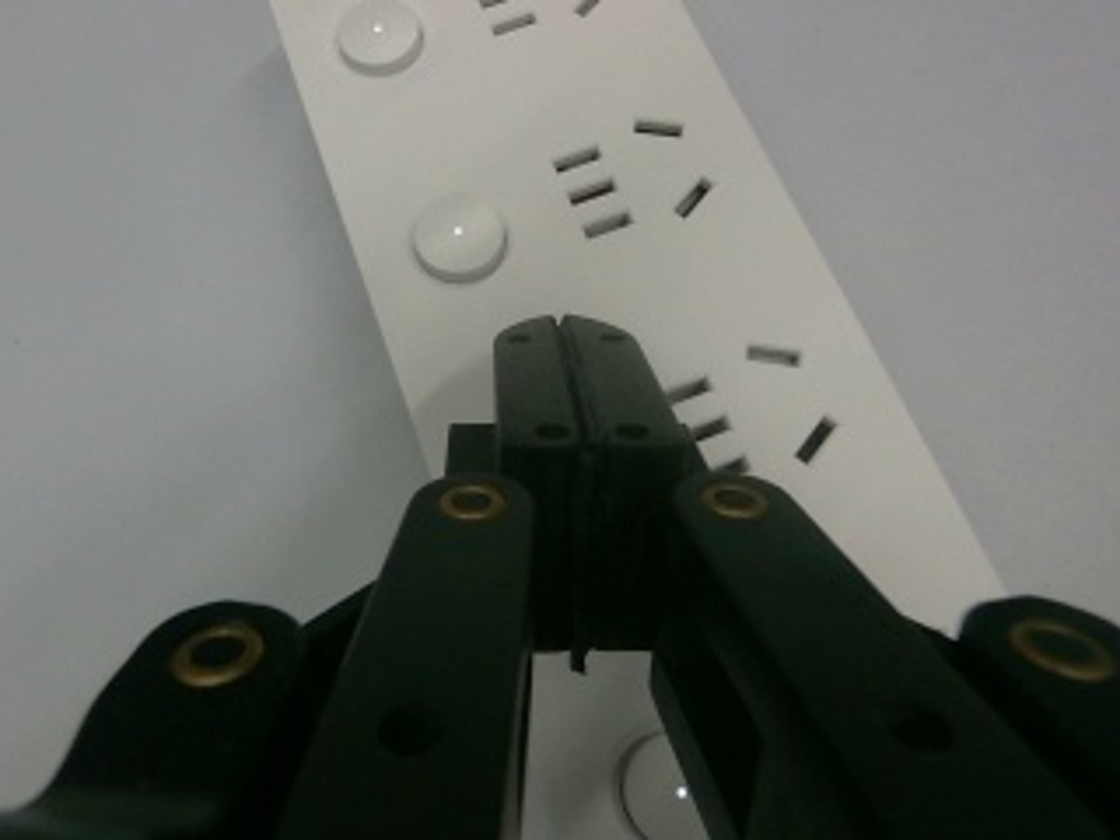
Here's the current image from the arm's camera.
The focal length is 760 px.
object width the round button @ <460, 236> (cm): 1.4
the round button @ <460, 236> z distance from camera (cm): 12.0
